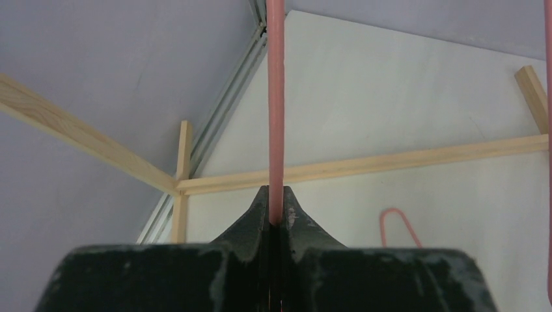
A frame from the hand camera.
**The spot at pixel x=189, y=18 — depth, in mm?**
Somewhere near 456mm.

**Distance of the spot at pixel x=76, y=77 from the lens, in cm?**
The depth is 33.3cm.

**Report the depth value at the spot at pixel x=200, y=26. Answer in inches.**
Depth: 19.2in.

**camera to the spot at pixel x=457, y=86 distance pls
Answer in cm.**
Roughly 48.1cm.

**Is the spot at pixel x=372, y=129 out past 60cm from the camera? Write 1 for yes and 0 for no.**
0

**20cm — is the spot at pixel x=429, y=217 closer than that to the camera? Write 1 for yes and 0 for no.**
0

